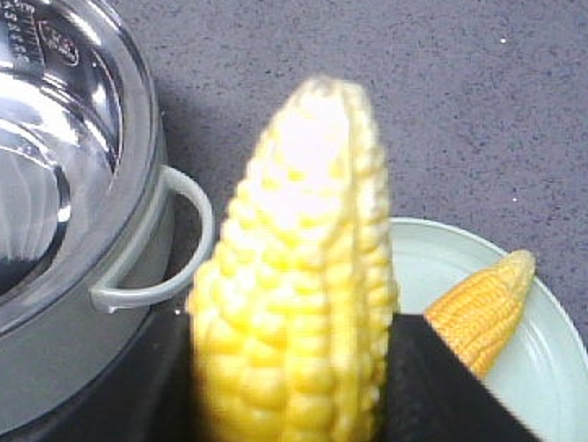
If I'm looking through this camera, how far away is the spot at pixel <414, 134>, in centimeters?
54
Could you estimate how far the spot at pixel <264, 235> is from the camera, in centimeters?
11
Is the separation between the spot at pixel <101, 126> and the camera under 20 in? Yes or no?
yes
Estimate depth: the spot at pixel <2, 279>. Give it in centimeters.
43
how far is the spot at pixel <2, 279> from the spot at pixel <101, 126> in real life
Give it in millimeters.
97
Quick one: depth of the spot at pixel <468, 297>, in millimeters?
437
